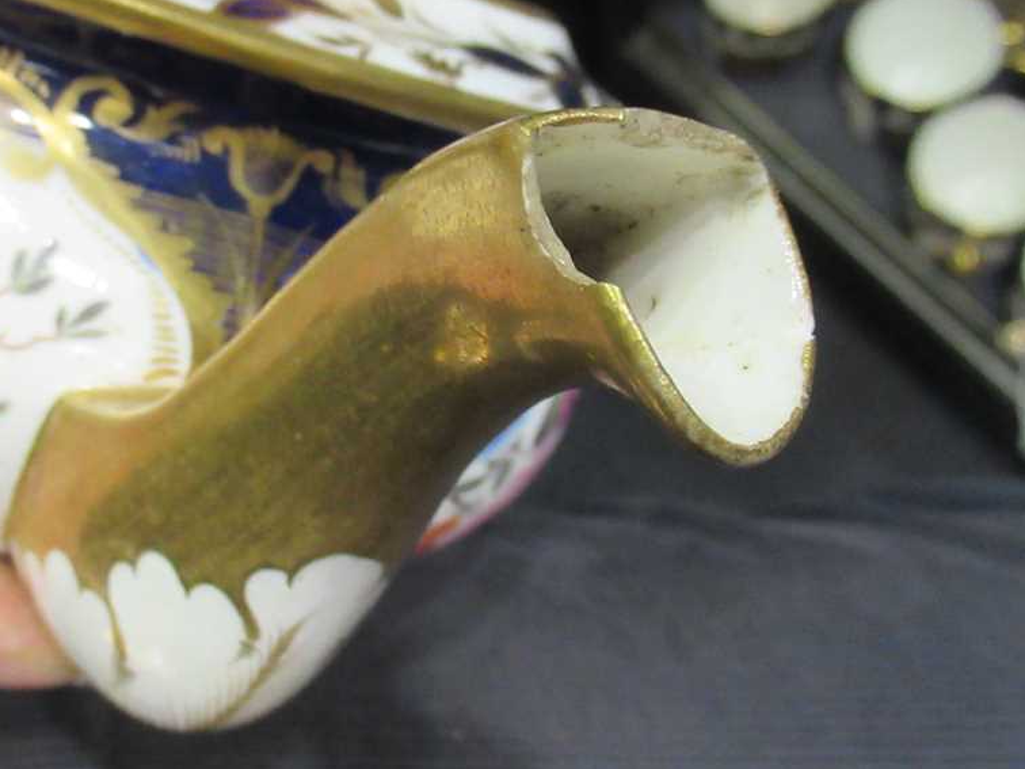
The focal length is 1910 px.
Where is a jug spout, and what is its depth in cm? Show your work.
Pixel: (408, 400)
Endpoints: (49, 617), (768, 183)
Apparent span = √((768 - 49)² + (617 - 183)²) = 840 px
Actual span ≈ 9.5 cm
Depth = focal length × actual span / apparent span = 1910 × 9.5 / 840 = 21.6 cm
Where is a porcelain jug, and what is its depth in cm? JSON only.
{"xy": [205, 259], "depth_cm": 25.1}
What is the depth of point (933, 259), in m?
0.486
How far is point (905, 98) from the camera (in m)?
0.469
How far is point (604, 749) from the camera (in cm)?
32.2
